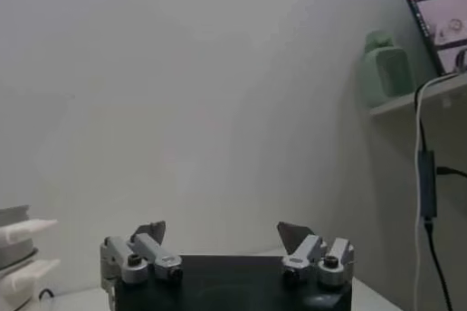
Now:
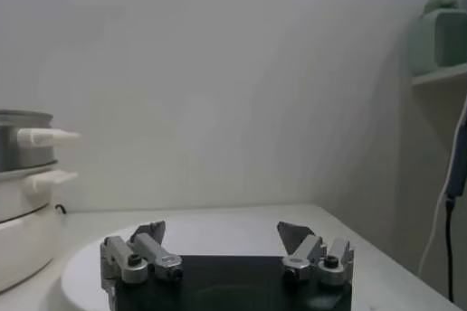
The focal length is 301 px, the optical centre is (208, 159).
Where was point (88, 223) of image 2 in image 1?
[77, 305]
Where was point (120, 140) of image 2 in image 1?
[102, 212]
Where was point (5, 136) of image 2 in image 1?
out of view
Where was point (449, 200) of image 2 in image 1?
[427, 222]
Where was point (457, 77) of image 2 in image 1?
[406, 106]
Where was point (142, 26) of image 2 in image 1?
[111, 100]
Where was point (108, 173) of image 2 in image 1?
[93, 247]
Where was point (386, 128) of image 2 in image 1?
[356, 159]
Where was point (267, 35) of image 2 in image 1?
[229, 92]
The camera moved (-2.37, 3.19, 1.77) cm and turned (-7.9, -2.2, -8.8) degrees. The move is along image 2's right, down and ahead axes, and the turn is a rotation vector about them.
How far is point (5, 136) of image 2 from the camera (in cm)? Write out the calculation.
In image 1: out of view, so can't triangulate
Estimated depth ≈ 34.3 cm
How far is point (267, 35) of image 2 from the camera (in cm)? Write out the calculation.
In image 1: (229, 92)
Lens distortion: small
Corrected for the turn = (229, 92) rotated by (7.9, 2.2, 8.8) degrees = (255, 52)
Shift in y = 52 - 35 = 17 px
Pixels from centre = 52 - 159 = -107 px
Depth = (focal length * move down - pixels from centre * move ahead) / shift = (301 * 3.19 - (-107) * 1.77) / 17 = (960.19 - (-189.39)) / 17 = 1149.58 / 17 = 67.6 cm
